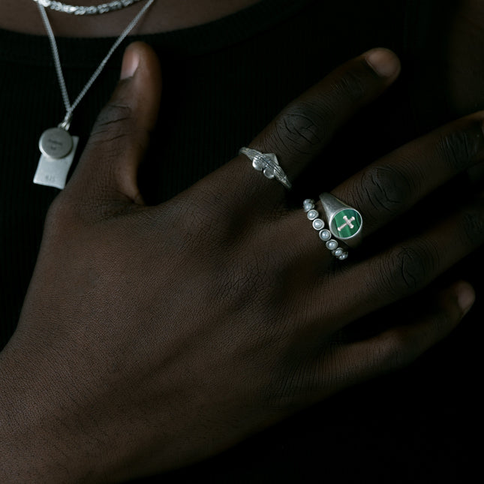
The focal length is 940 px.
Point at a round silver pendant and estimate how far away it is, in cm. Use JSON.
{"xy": [55, 142], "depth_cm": 33.3}
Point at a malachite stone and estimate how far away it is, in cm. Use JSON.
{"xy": [346, 223], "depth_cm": 29.6}
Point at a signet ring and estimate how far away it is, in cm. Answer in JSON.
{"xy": [342, 220], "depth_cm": 29.6}
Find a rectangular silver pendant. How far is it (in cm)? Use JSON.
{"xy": [55, 168], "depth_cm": 33.4}
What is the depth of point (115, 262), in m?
0.304
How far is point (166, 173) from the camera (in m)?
0.334
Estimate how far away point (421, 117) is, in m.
0.325
